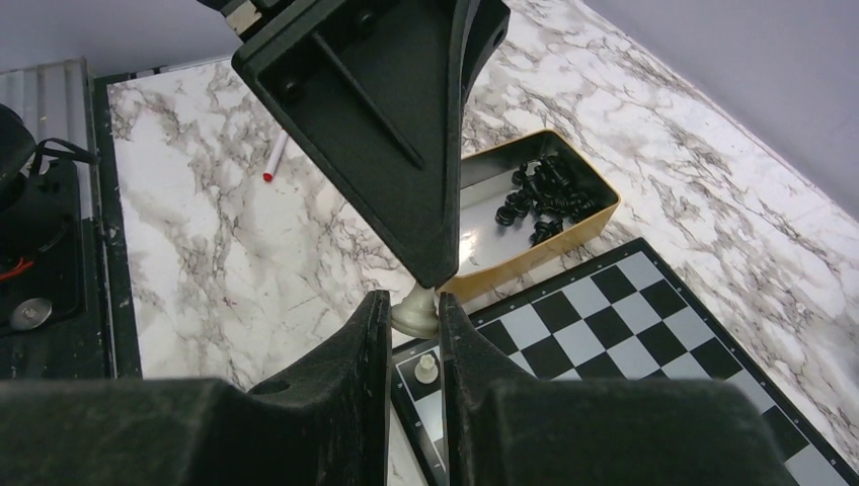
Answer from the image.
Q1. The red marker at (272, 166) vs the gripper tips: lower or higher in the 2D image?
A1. higher

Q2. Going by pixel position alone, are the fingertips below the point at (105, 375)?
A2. no

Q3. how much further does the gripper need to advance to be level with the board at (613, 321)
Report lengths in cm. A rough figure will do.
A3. around 11 centimetres

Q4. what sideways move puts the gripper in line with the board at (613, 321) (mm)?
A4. right by 161 millimetres

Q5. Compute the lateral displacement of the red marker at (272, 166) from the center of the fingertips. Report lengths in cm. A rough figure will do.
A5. left by 17 centimetres

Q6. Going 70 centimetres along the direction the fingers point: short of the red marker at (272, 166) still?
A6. no

